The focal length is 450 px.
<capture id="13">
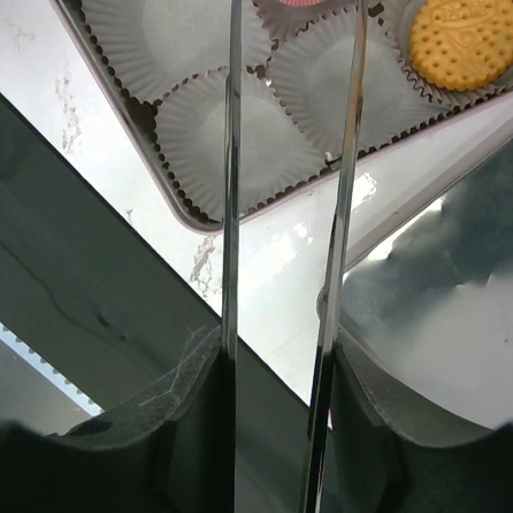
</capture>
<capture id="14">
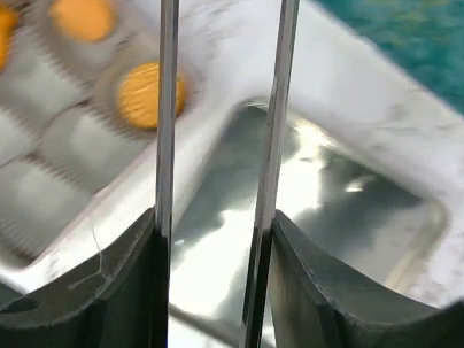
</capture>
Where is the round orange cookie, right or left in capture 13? right
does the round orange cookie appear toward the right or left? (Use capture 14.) left
